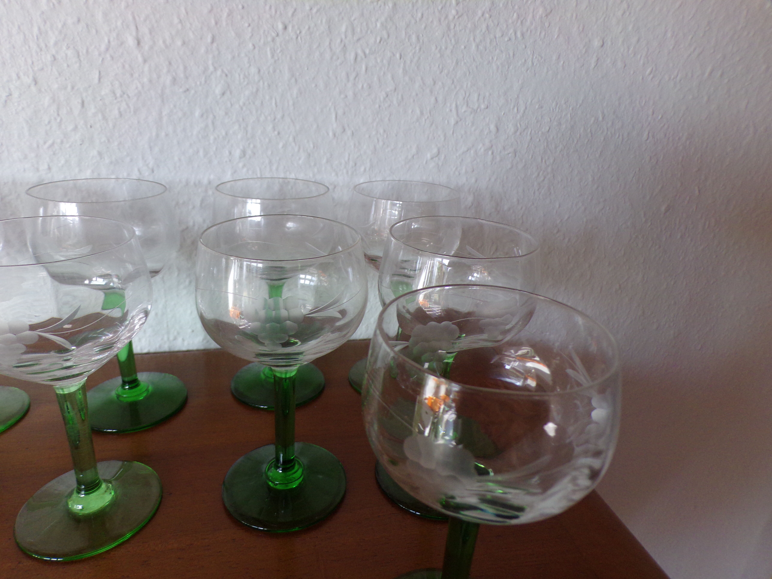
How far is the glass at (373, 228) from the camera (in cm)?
36.2
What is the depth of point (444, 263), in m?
0.233
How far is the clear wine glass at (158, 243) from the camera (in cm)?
31.9
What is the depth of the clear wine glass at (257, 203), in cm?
34.9
